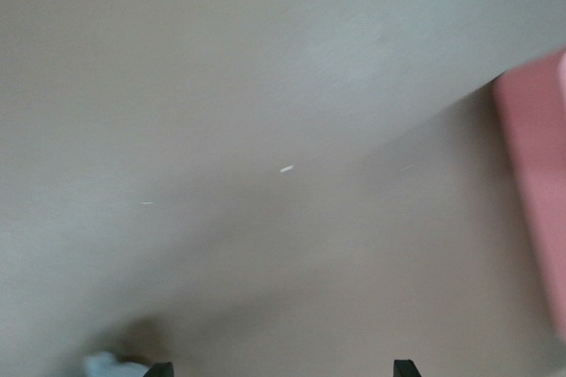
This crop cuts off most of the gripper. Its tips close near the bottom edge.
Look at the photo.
**Sideways adjustment for the pink bin at pixel column 554, row 100?
a. right by 18.9 centimetres
b. left by 18.9 centimetres**
a.

**image from the wrist: is it up or down to get on the pink bin at pixel column 554, row 100
a. down
b. up**
b.

**How far in the gripper's pointing direction does the pink bin at pixel column 554, row 100 lie beyond the fingertips?
a. 5.2 centimetres
b. 11.6 centimetres
c. 3.5 centimetres
d. 7.8 centimetres**
b.

